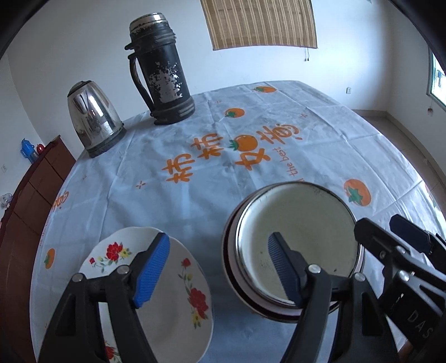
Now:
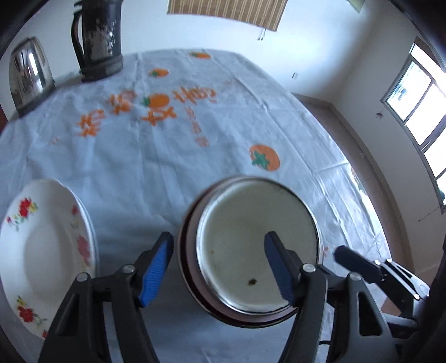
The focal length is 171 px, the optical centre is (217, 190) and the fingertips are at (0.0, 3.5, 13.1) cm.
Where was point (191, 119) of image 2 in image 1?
[285, 161]
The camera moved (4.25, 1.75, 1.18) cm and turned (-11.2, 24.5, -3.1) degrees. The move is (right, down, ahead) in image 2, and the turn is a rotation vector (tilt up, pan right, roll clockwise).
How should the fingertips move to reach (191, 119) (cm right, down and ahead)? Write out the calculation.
Match in image 1: (285, 161)
Lens distortion: too large to triangulate
Estimated depth ≈ 26.4 cm
Right of the camera ≈ -4.5 cm
Down from the camera ≈ -11.8 cm
Offset = (right, down, depth) - fingertips = (-4.5, -11.8, 26.4) - (0.0, 3.5, 13.1) = (-4.5, -15.3, 13.3) cm
Between the fingers? no
